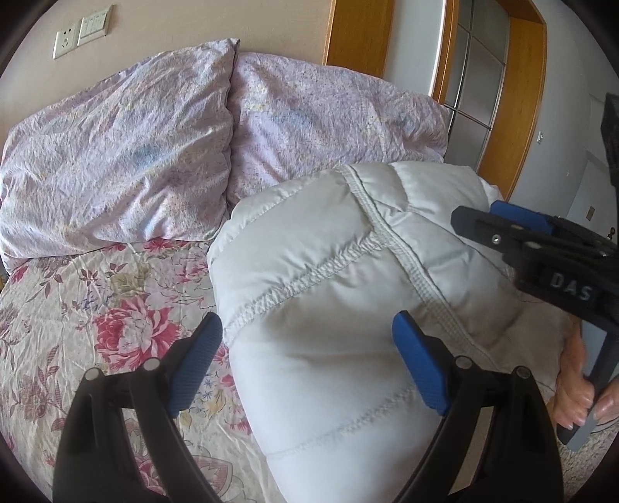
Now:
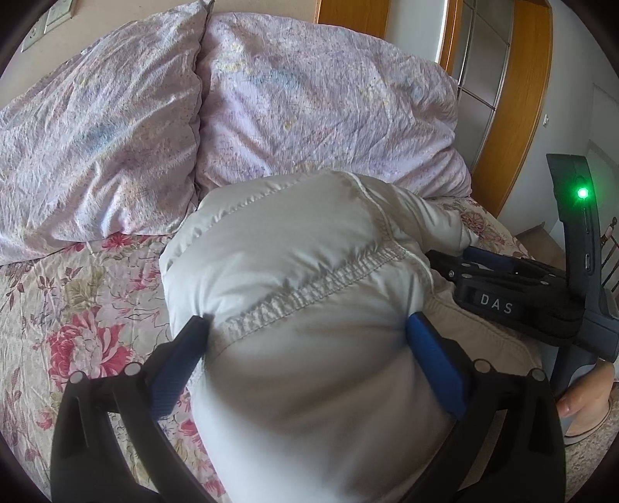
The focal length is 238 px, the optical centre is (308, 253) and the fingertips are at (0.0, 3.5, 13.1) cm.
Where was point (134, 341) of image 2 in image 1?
[183, 319]
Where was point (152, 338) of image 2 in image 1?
[198, 317]
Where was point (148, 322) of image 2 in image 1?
[194, 305]
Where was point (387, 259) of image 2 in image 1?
[367, 250]
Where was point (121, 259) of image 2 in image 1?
[164, 259]
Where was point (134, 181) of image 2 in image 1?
[179, 196]
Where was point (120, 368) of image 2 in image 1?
[169, 340]
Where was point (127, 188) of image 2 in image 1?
[172, 201]
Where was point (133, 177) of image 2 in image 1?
[178, 193]
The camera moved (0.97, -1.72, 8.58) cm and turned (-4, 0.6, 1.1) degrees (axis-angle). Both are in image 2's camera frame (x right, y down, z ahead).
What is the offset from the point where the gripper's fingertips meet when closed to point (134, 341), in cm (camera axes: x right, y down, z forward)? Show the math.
Match in image 1: (183, 319)
Lens distortion: too large to triangulate
Depth ≈ 16.5 cm
Right of the camera ≈ -16.0 cm
Down from the camera ≈ 8.1 cm
From the fingertips = (right, down, depth) − fingertips = (-16.0, 8.1, 16.5) − (0.0, 3.5, 13.1) = (-16.0, 4.6, 3.4) cm
Between the fingers? no
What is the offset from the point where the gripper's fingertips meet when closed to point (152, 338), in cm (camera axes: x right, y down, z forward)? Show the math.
Match in image 1: (198, 317)
Lens distortion: too large to triangulate
Depth ≈ 17.2 cm
Right of the camera ≈ -14.2 cm
Down from the camera ≈ 7.8 cm
From the fingertips = (right, down, depth) − fingertips = (-14.2, 7.8, 17.2) − (0.0, 3.5, 13.1) = (-14.2, 4.3, 4.1) cm
Between the fingers? no
